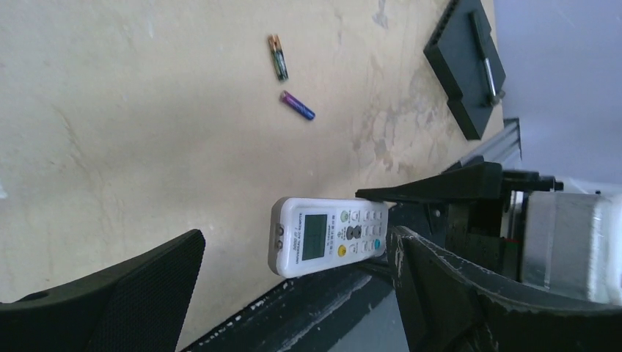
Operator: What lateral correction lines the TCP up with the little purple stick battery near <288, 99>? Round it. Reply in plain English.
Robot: Probably 2cm to the left.
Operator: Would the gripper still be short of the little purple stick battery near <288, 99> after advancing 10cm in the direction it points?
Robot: Yep
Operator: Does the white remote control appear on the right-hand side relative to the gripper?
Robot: Yep
